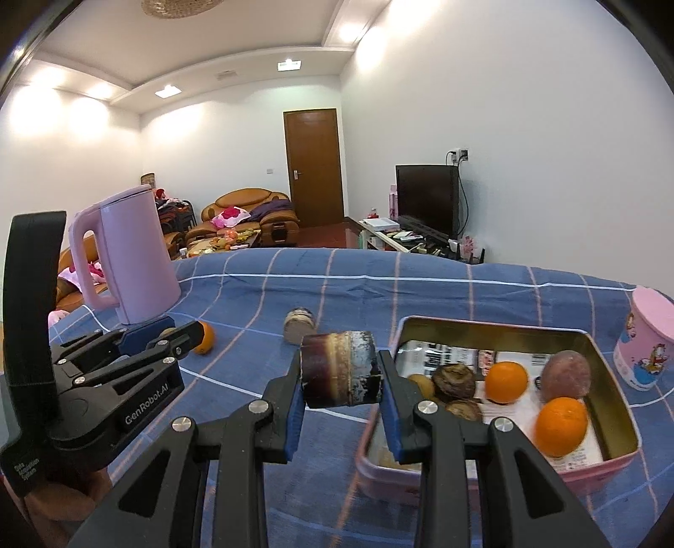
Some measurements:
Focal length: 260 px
Prompt: what depth is the surface at x=208, y=191 at
In meters, please.
Response: 3.67 metres

Prompt: Say the depth of the surface at x=349, y=111. In meters, please.
Response: 3.29 metres

Prompt: At what distance from the camera does the surface at x=362, y=240 appear, in meters?
Response: 2.51 metres

Prompt: depth of the surface at x=188, y=365
In meters, please.
Response: 0.25 metres

Prompt: Between the surface at x=349, y=111 and the surface at x=270, y=256, how far is it, in meters?
Response: 3.97 metres

Prompt: Depth-wise, the surface at x=176, y=224 or the surface at x=428, y=187: which comes first?
Response: the surface at x=428, y=187

